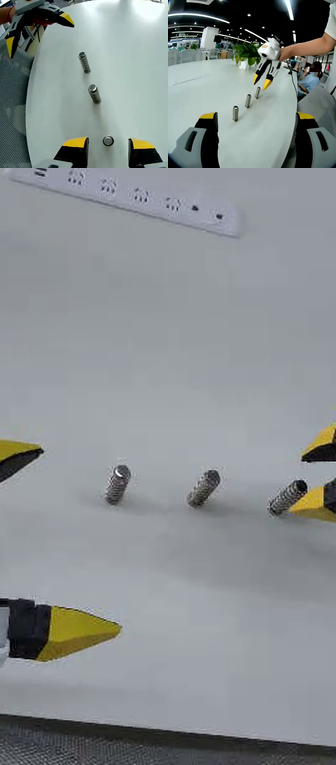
What is the true 3D distance from the surface at [126, 126] to the surface at [159, 80] in centimeters? Roughly is fine. Digits only.
13
The surface at [82, 17] from the surface at [104, 48], distance in centimeters? Roughly is fine. Digits only.
24
Looking at this photo, what's the depth of the surface at [104, 48] in centimeters? Roughly is fine. Digits only.
26
